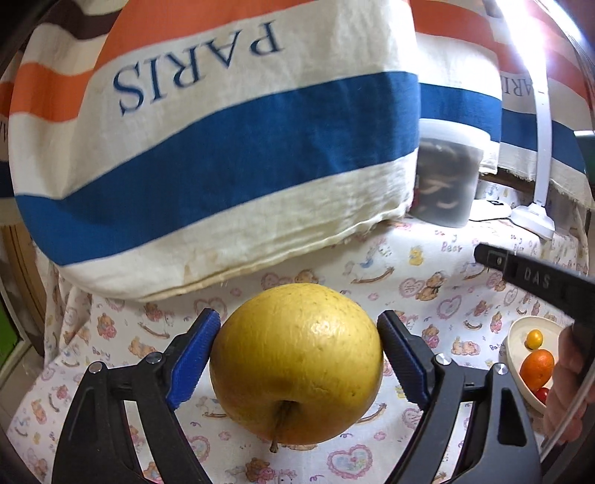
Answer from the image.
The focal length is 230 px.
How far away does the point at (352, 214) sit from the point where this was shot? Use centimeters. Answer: Its depth is about 14.7 centimeters.
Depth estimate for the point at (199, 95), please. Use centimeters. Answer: Somewhere near 11.6 centimeters.
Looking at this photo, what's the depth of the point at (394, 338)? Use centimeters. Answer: That's 8.8 centimeters.
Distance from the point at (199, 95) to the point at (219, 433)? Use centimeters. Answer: It's about 26.1 centimeters.
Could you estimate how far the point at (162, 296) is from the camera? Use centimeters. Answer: The camera is 13.9 centimeters from the point at (162, 296).
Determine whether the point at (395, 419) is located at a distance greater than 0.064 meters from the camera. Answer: Yes
